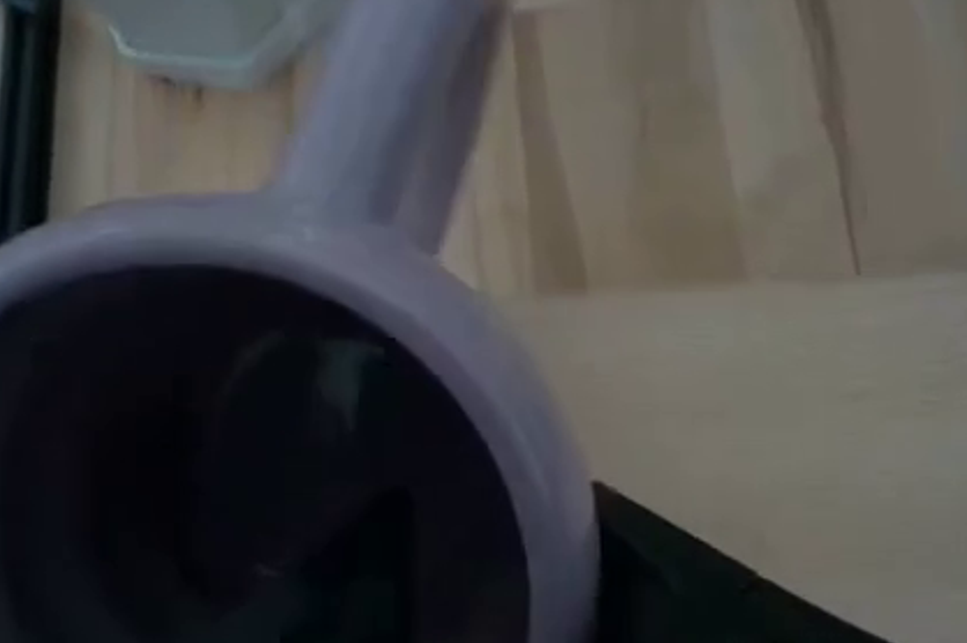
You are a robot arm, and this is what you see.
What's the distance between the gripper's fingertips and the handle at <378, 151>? 0.055 metres
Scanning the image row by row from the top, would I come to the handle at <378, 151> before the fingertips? yes
